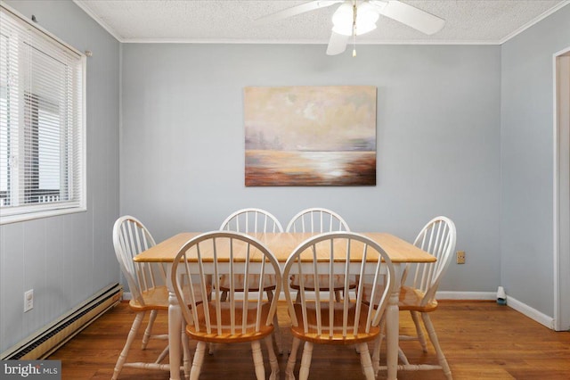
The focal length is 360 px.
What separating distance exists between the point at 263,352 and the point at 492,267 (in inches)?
91.0

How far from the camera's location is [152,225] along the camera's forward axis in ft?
11.0

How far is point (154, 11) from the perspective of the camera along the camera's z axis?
2.81 meters

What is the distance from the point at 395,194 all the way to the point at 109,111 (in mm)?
2637

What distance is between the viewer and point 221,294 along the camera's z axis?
109 inches

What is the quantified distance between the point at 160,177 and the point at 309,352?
2277 mm

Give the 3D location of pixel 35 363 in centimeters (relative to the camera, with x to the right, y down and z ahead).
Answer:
(-138, 96, 202)

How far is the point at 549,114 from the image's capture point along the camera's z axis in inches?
109

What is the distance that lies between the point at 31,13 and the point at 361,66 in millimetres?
2495

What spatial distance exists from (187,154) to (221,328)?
2.04 meters

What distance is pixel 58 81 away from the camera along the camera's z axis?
251 cm

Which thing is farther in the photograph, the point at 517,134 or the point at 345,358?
the point at 517,134

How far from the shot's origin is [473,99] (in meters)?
3.35

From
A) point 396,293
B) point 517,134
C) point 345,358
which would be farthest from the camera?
point 517,134

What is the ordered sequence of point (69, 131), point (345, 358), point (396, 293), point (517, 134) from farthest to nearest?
1. point (517, 134)
2. point (69, 131)
3. point (345, 358)
4. point (396, 293)

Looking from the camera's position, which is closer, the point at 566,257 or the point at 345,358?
the point at 345,358

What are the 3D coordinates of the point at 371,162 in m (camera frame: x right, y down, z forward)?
(0.79, -0.25, 3.30)

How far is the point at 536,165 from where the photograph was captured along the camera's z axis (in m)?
2.90

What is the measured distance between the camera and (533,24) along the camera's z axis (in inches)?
116

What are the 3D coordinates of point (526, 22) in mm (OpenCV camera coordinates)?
(1975, -1364, 2980)

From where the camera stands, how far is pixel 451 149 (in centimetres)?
334

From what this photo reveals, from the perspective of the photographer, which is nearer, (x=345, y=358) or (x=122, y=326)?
(x=345, y=358)

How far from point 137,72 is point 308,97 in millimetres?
1579
